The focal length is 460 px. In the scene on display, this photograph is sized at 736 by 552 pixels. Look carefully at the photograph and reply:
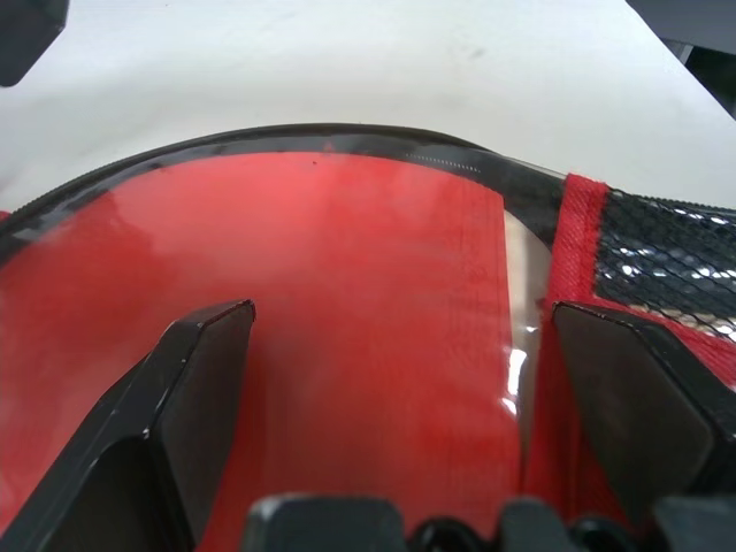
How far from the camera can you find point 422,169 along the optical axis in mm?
146

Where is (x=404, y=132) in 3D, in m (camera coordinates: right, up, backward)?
(0.013, 0.051, -0.161)

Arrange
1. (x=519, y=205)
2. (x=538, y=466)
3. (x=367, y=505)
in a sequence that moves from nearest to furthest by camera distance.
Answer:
(x=367, y=505) → (x=538, y=466) → (x=519, y=205)

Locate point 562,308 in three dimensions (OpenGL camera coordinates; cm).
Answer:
(4.2, -0.7, -9.7)

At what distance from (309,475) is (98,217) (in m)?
0.108

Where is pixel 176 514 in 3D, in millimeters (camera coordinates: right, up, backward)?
(-27, -34, -64)

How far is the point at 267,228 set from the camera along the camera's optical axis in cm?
13.4

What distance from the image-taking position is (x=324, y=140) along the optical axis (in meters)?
0.161

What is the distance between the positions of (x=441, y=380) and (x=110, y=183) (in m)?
0.127

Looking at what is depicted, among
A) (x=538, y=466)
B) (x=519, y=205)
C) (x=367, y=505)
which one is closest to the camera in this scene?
(x=367, y=505)

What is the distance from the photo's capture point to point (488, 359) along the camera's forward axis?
103 millimetres

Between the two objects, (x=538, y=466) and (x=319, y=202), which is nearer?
(x=538, y=466)

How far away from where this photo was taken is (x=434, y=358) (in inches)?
4.14

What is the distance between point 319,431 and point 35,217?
120 millimetres

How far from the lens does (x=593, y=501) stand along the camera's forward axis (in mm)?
81

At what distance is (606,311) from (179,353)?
3.01 inches

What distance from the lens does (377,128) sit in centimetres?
16.6

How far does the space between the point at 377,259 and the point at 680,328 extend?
73 millimetres

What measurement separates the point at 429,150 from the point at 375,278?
5.8cm

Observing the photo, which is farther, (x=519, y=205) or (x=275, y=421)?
(x=519, y=205)

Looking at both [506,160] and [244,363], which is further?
[506,160]

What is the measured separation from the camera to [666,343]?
0.072m

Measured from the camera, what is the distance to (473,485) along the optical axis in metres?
0.088
